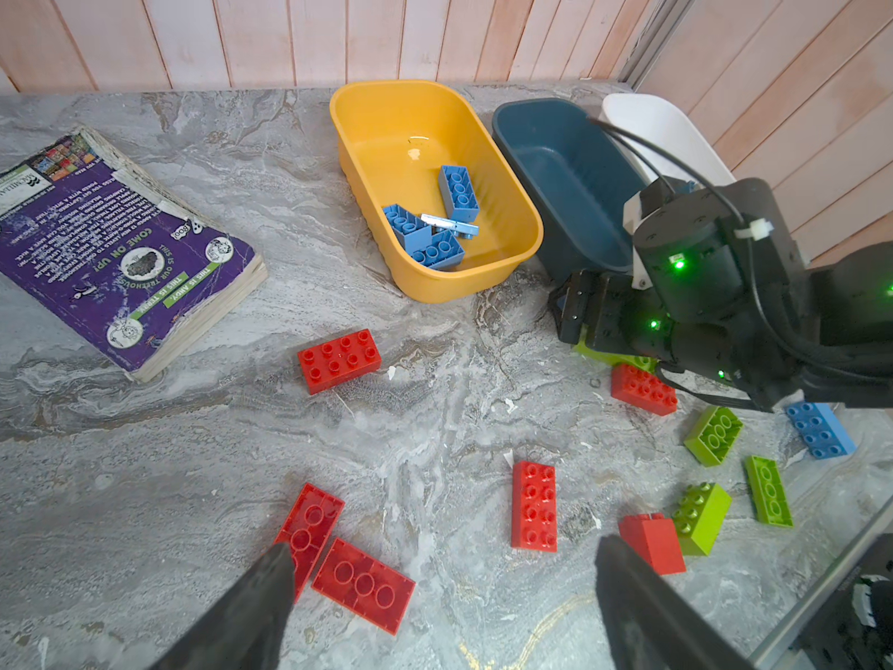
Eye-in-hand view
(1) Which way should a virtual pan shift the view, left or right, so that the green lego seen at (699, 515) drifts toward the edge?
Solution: left
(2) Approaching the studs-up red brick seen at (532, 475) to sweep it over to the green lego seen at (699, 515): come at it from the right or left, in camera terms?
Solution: left
